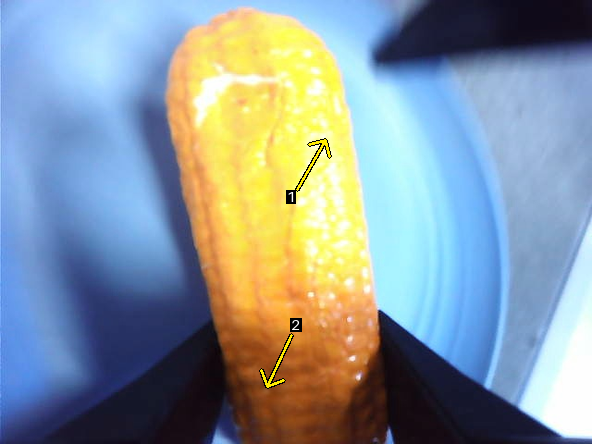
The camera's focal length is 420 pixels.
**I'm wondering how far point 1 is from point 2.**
2.3 in

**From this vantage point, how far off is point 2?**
3.7 in

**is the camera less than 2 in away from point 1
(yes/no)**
no

